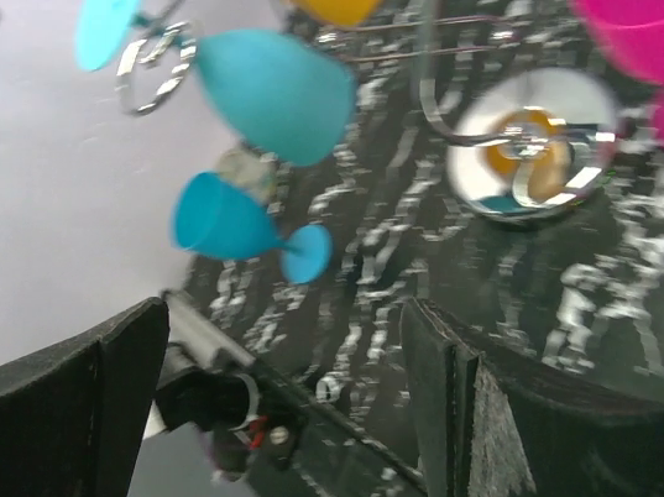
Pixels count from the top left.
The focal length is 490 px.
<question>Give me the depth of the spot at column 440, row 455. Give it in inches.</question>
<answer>4.3</answer>
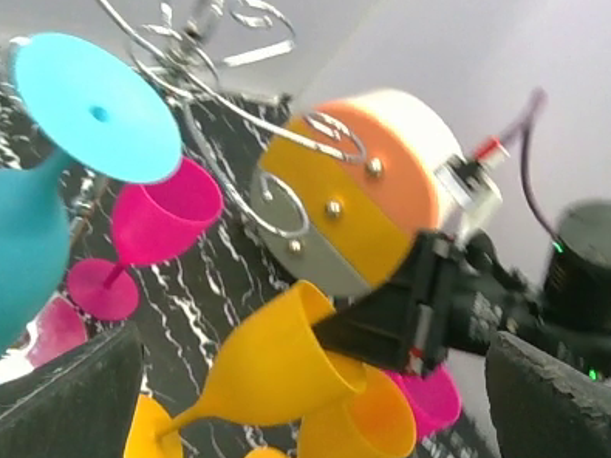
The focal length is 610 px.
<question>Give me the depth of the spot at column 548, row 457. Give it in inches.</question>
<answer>4.1</answer>
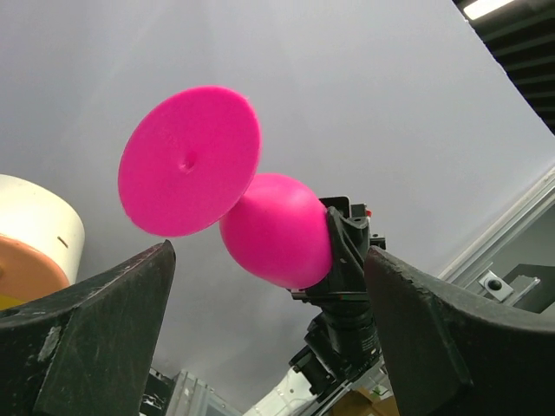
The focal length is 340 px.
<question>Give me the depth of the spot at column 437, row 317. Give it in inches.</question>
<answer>3.2</answer>
